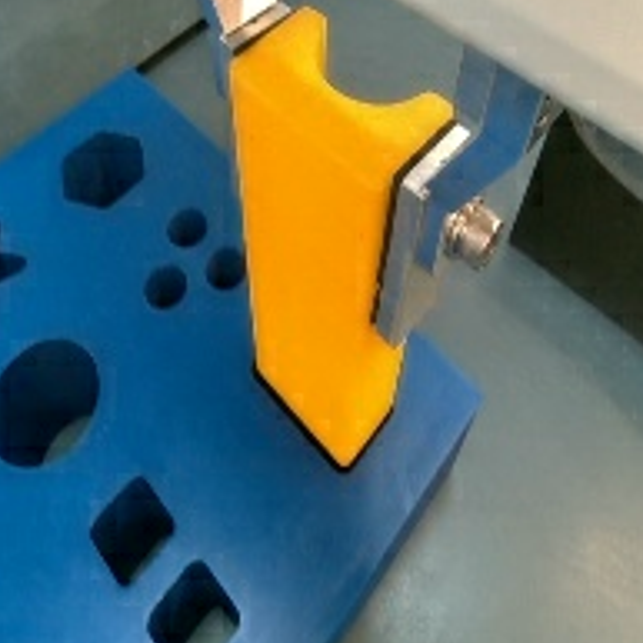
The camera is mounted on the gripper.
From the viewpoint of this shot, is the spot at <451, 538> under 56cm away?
yes
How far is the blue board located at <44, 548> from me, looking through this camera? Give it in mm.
170mm from the camera.
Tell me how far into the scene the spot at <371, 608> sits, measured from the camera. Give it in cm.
21.3cm, roughly.
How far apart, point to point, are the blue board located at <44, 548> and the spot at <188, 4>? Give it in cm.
31.1cm or so.
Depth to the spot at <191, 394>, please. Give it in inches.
Roughly 7.8in from the viewpoint.
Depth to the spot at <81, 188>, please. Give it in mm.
Estimated at 268mm.
